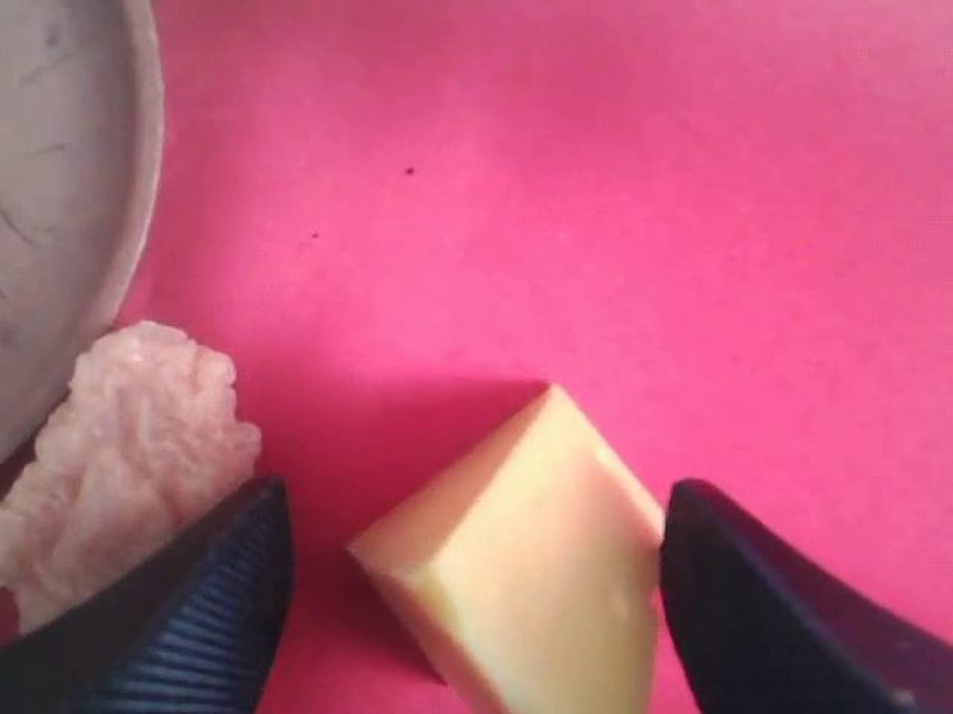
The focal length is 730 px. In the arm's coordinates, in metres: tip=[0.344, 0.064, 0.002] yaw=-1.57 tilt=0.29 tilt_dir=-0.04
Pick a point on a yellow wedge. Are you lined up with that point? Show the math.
Yellow wedge: pixel (521, 573)
Where the gripper would land: (482, 534)
Error right in the image ≈ 0.005 m
Error up in the image ≈ 0.002 m
Image right, in the arm's axes = (cos(yaw), sin(yaw)) = (cos(-1.57), sin(-1.57)) = (0.001, -1.000)
Image up, in the arm's axes = (-sin(yaw), cos(yaw)) = (1.000, 0.001)
Move = error right * image right + error up * image up = 0.005 * (0.001, -1.000) + 0.002 * (1.000, 0.001) = (0.002, -0.005) m
New position = tip + move = (0.344, 0.064) + (0.002, -0.005) = (0.346, 0.059) m
Distance to move = sqrt(0.002^2 + (-0.005)^2) = 0.005 m
Lined up (within 0.02 m)? 0.005 < 0.02, so yes
